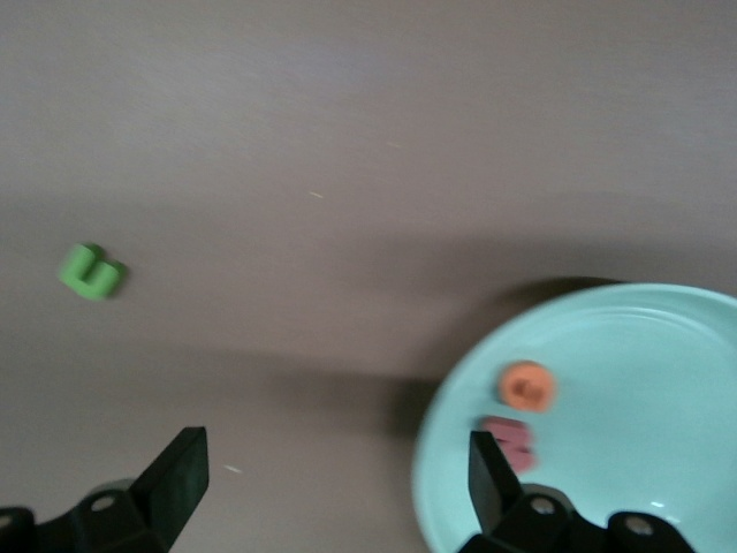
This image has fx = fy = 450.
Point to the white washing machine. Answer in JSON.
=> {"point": null}
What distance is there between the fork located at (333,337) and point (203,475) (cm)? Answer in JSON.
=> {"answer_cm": null}
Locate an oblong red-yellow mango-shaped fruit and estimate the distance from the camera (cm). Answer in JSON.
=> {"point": null, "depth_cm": null}
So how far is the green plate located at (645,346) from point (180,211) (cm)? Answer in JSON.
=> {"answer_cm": 24.0}
